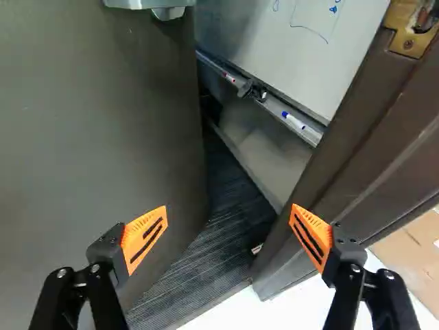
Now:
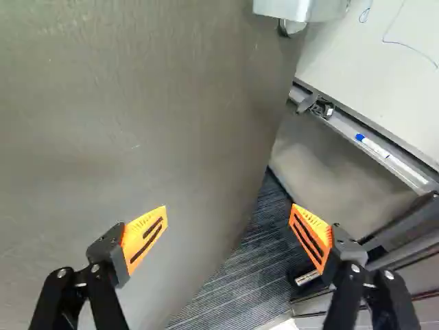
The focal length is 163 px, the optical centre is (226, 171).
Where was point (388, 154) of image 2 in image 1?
[303, 125]
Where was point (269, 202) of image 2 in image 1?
[234, 186]
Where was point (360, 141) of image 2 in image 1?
[285, 117]
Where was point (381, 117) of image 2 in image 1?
[298, 95]
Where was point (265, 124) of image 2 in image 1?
[178, 101]
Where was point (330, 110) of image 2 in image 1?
[264, 93]
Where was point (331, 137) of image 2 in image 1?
[277, 120]
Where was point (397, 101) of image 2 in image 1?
[306, 78]
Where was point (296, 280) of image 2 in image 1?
[252, 250]
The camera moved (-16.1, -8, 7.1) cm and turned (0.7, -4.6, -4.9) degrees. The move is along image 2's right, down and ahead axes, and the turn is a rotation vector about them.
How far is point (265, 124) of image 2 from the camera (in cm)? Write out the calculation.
Same point in image 1: (178, 101)
Lens distortion: small
With the camera's turn undone = (178, 101) rotated by (-0.7, 4.6, 4.9) degrees = (198, 101)
Shift in x = 198 − 265 = -67 px
Pixels from centre = 198 − 226 = -28 px
Depth = (focal length × move right − pixels from centre × move ahead) ÷ shift = (163 × (-16.1) − (-28) × 7.1) ÷ (-67) = (-2624.3 − (-198.8)) ÷ (-67) = -2425.5 ÷ (-67) = 36.2 cm
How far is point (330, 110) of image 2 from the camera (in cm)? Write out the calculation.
Same point in image 1: (264, 93)
Lens distortion: small
With the camera's turn undone = (264, 93) rotated by (-0.7, 4.6, 4.9) degrees = (284, 98)
Shift in x = 284 − 330 = -46 px
Pixels from centre = 284 − 226 = 58 px
Depth = (focal length × move right − pixels from centre × move ahead) ÷ shift = (163 × (-16.1) − 58 × 7.1) ÷ (-46) = (-2624.3 − 411.8) ÷ (-46) = -3036.1 ÷ (-46) = 66.0 cm
